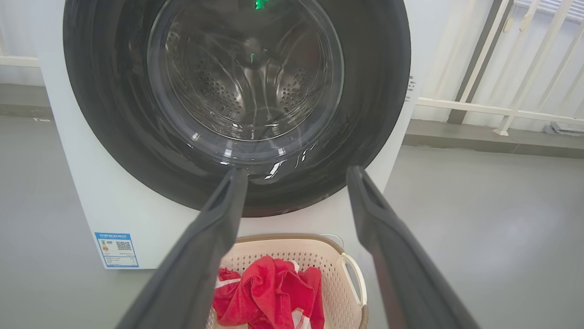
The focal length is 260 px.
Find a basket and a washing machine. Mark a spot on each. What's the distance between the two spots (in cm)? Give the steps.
Basket: pixel (311, 250), depth ≈ 53.3 cm
Washing machine: pixel (234, 56), depth ≈ 40.1 cm
Difference across the image ≈ 38.2 cm
Depth difference = 53.3 − 40.1 = 13.2 cm
Distance = √(difference across the image² + depth difference²) = √(38.2² + 13.2²) = 40.4 cm
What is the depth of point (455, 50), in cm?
132.6
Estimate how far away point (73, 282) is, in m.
0.504
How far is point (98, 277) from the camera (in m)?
0.521
